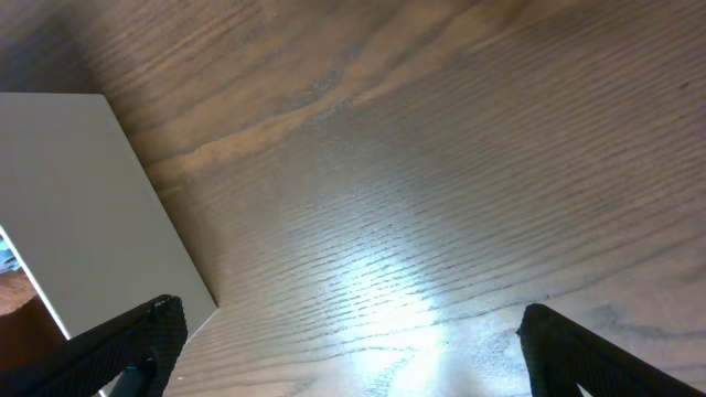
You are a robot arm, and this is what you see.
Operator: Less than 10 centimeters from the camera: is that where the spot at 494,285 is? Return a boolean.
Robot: False
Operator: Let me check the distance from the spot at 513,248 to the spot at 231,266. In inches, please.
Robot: 8 inches.
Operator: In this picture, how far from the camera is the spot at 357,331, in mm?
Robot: 269 millimeters.
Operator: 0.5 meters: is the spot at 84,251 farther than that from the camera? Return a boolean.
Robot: False
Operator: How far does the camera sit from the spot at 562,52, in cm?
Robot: 20 centimeters.
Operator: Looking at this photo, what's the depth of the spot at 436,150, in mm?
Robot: 226 millimeters.
